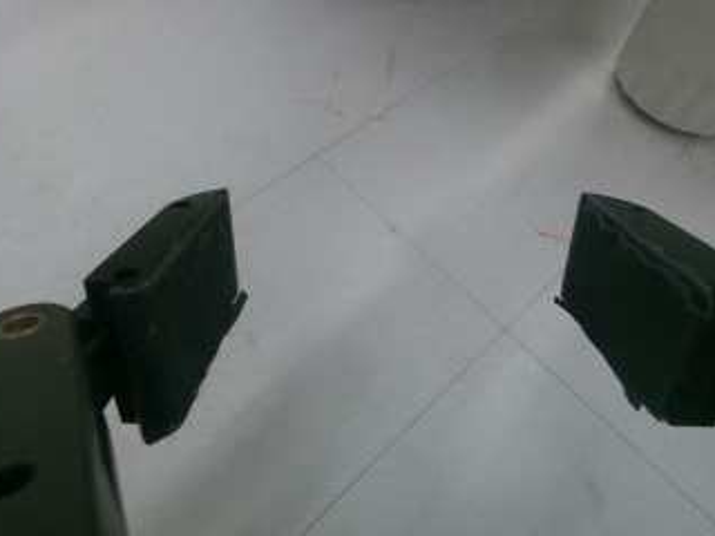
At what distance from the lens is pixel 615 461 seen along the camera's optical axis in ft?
0.444

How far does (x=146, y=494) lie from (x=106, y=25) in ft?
0.639

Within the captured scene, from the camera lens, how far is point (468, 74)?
0.684 feet

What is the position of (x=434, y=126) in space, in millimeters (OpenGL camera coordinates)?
(31, 57, -194)

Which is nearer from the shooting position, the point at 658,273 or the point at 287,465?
the point at 658,273

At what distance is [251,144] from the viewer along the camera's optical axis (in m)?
0.185

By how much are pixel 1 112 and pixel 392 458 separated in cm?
19.0

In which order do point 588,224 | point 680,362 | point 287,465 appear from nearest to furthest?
point 680,362 → point 588,224 → point 287,465

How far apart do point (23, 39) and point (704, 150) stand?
28.8 centimetres

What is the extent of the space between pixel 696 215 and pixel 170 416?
191mm

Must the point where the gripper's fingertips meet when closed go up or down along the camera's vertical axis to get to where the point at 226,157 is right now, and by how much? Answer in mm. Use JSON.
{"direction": "up", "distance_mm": 37}

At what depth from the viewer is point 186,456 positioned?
0.131 meters

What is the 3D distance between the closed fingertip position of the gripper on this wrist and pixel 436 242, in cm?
6.4

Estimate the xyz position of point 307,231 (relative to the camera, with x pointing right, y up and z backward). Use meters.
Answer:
(-0.017, 0.013, -0.167)

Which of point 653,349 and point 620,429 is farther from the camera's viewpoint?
point 620,429

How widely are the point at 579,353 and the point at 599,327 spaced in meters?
0.060

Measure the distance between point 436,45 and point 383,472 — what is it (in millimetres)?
179

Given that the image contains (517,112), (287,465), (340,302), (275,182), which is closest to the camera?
(287,465)

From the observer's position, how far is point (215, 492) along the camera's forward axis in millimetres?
127

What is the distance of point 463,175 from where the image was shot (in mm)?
183

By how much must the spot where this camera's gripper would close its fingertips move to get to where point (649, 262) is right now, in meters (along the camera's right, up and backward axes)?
(0.042, -0.004, 0.027)

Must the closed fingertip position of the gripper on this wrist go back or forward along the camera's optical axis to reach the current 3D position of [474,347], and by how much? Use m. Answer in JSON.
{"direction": "forward", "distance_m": 0.043}

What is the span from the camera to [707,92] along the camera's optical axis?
17.6cm

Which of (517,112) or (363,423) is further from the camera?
(517,112)

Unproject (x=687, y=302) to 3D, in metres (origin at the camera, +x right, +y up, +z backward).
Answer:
(0.051, -0.005, -0.073)

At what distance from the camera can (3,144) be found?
0.585 feet

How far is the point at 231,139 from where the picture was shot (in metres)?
0.186
